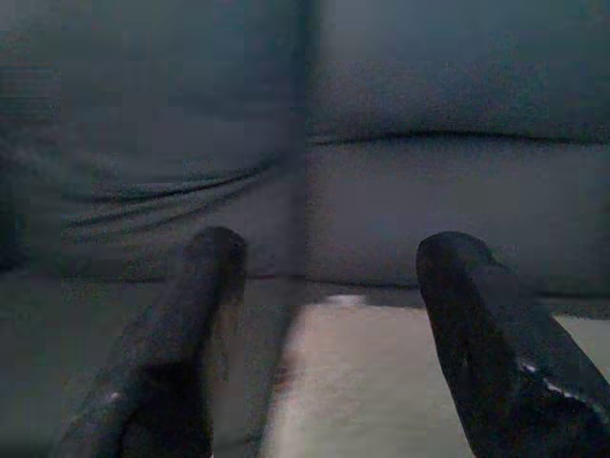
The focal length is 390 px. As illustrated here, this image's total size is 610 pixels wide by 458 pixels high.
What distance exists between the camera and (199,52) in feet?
1.762

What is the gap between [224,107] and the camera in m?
0.578

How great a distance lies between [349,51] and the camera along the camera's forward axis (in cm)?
56.5

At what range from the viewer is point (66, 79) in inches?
21.72

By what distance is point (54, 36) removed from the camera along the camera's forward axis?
0.532 meters

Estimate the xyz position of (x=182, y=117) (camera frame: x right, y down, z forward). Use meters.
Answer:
(-0.187, -0.163, 0.576)

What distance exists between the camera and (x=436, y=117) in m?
0.601

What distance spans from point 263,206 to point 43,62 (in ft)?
1.233

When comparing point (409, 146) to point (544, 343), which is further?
point (409, 146)

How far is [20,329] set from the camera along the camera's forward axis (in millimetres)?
564

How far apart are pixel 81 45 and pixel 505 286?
0.633 metres

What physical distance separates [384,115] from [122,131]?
40.0 centimetres

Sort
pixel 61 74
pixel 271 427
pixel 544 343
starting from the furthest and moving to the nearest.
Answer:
pixel 61 74
pixel 271 427
pixel 544 343

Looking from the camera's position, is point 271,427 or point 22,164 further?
point 22,164

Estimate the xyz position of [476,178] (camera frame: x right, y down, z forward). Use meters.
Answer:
(0.265, -0.077, 0.610)

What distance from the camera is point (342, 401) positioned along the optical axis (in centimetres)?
39.6

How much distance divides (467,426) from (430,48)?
0.575 meters

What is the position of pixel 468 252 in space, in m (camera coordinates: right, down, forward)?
(0.035, 0.005, 0.085)

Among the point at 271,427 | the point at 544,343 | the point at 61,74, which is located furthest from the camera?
the point at 61,74

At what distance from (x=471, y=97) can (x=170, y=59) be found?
43.9 centimetres

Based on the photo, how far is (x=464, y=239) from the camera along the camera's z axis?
0.092 m

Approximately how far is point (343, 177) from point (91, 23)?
42.0 cm
